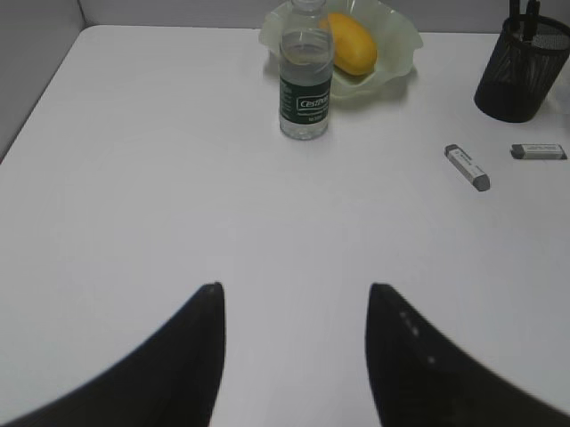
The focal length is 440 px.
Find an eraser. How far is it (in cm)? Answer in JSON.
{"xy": [461, 160], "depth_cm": 48.9}
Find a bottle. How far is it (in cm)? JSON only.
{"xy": [307, 48], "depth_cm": 44.2}
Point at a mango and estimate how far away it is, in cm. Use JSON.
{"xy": [354, 46], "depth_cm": 57.1}
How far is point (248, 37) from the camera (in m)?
0.67
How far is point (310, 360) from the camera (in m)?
0.35
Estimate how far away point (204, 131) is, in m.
0.53
